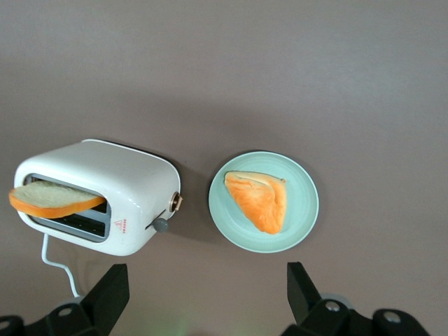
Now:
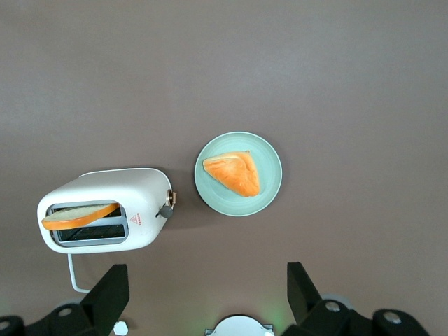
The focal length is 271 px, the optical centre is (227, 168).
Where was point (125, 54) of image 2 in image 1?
[176, 13]
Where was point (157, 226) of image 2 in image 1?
[144, 239]
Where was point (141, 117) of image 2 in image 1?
[172, 97]
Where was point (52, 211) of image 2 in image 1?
[31, 179]
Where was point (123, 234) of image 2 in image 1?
[102, 234]
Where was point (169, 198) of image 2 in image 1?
[173, 202]
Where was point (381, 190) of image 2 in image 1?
[430, 284]
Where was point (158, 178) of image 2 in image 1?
[166, 177]
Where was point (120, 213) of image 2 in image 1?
[105, 210]
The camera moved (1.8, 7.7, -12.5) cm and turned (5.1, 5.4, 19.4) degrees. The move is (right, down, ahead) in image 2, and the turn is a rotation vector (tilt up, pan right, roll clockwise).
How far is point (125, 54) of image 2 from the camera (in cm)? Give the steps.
Same point in image 1: (176, 13)
Lens distortion: small
Without the rotation = (176, 13) rotated by (-5.1, -5.4, -19.4) degrees = (108, 68)
Disparity in x = 108 - 125 = -17 px
Pixels from centre = 108 - 227 = -119 px
Depth = (focal length · move right - pixels from centre · move ahead) / disparity = (271 · 1.8 - (-119) · (-12.5)) / (-17) = (487.8 - 1487.5) / (-17) = -999.7 / (-17) = 58.8 cm
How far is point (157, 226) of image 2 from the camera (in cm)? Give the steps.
Same point in image 1: (144, 239)
Lens distortion: small
Without the rotation = (144, 239) rotated by (-5.1, -5.4, -19.4) degrees = (147, 297)
Disparity in y = 297 - 226 = 71 px
Pixels from centre = 297 - 168 = 129 px
Depth = (focal length · move down - pixels from centre · move ahead) / disparity = (271 · 7.7 - 129 · (-12.5)) / 71 = (2086.7 - (-1612.5)) / 71 = 3699.2 / 71 = 52.1 cm
